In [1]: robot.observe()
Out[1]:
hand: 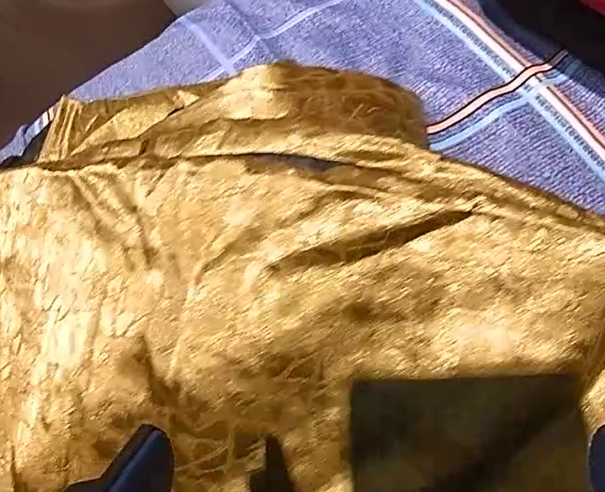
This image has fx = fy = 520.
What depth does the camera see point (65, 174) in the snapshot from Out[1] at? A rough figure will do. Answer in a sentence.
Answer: From the lens, point (65, 174) in the snapshot from Out[1] is about 236 millimetres away.
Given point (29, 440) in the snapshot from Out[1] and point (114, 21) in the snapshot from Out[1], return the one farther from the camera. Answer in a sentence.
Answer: Checking point (29, 440) in the snapshot from Out[1] against point (114, 21) in the snapshot from Out[1], the farther from the camera turns out to be point (114, 21) in the snapshot from Out[1].
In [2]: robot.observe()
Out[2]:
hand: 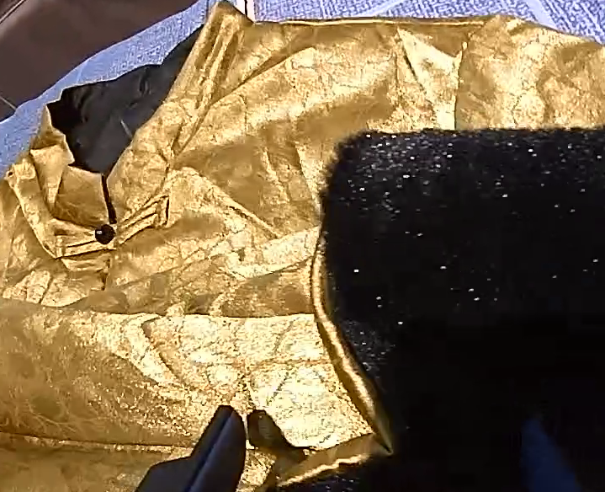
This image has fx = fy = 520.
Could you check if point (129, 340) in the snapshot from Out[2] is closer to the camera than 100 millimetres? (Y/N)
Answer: N
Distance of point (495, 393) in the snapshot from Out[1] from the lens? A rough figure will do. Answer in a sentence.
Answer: Along the camera's viewing axis, point (495, 393) in the snapshot from Out[1] is 166 millimetres out.
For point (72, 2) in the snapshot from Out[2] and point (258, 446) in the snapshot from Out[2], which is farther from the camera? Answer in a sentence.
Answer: Of point (72, 2) in the snapshot from Out[2] and point (258, 446) in the snapshot from Out[2], the more remote from the camera is point (72, 2) in the snapshot from Out[2].
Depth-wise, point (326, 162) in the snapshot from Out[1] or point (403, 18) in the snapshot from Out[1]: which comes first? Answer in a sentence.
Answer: Of the two, point (326, 162) in the snapshot from Out[1] and point (403, 18) in the snapshot from Out[1], the one nearest the camera is point (326, 162) in the snapshot from Out[1].
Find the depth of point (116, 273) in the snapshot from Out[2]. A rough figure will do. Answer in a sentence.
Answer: Along the camera's viewing axis, point (116, 273) in the snapshot from Out[2] is 228 millimetres out.
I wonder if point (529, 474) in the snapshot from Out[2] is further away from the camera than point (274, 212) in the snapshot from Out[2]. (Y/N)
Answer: N
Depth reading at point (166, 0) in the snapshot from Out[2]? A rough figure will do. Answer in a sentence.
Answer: In camera coordinates, point (166, 0) in the snapshot from Out[2] has a depth of 978 millimetres.
